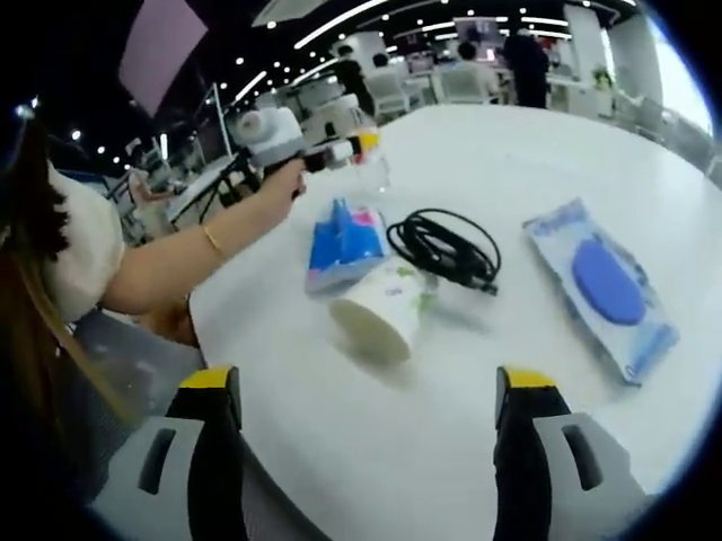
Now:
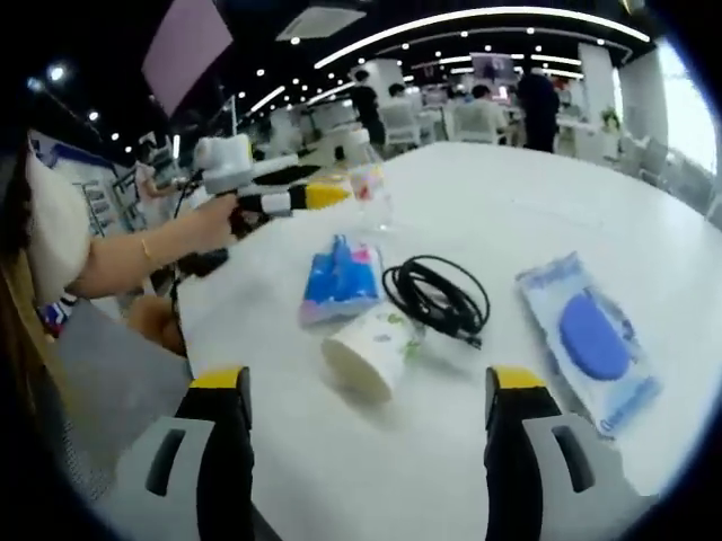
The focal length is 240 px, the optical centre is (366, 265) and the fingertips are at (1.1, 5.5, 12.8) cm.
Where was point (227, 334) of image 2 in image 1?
[235, 315]
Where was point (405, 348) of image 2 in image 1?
[418, 300]
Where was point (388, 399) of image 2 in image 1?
[404, 354]
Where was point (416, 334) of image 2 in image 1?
[429, 285]
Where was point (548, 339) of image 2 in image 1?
[563, 284]
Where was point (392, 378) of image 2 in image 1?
[407, 331]
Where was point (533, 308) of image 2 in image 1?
[543, 254]
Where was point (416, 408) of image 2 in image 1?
[435, 363]
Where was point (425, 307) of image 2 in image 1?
[436, 254]
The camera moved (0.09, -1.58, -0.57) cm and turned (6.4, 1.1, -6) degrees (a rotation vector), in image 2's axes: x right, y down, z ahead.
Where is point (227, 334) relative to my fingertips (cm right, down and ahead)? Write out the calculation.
Same point in image 1: (235, 315)
Lens distortion: too large to triangulate
Depth ≈ 28.8 cm
Right of the camera ≈ -19.6 cm
Down from the camera ≈ 9.7 cm
From the fingertips = (right, down, depth) − fingertips = (-19.6, 9.7, 28.8) − (1.1, 5.5, 12.8) = (-20.7, 4.2, 16.0) cm
Would the fingertips close on that exact spot? no
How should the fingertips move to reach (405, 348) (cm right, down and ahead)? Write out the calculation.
Same point in image 1: (418, 300)
Lens distortion: too large to triangulate
Depth ≈ 17.4 cm
Right of the camera ≈ 3.0 cm
Down from the camera ≈ 6.3 cm
From the fingertips = (right, down, depth) − fingertips = (3.0, 6.3, 17.4) − (1.1, 5.5, 12.8) = (1.9, 0.8, 4.6) cm
Would the fingertips close on that exact spot? no
